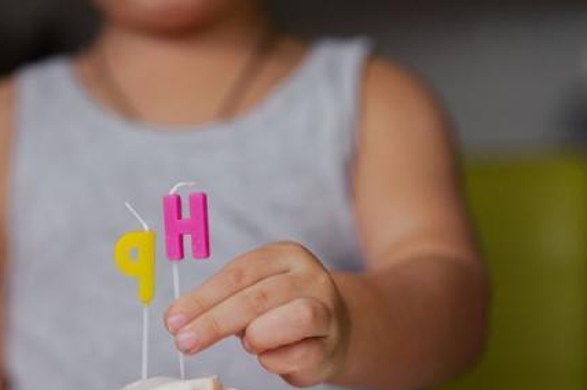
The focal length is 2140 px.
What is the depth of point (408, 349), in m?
1.132
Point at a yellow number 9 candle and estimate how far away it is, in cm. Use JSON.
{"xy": [142, 271], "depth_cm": 95.9}
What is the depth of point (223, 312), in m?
0.925
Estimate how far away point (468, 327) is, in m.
1.219
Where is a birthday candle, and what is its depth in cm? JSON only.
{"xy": [179, 234], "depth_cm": 94.5}
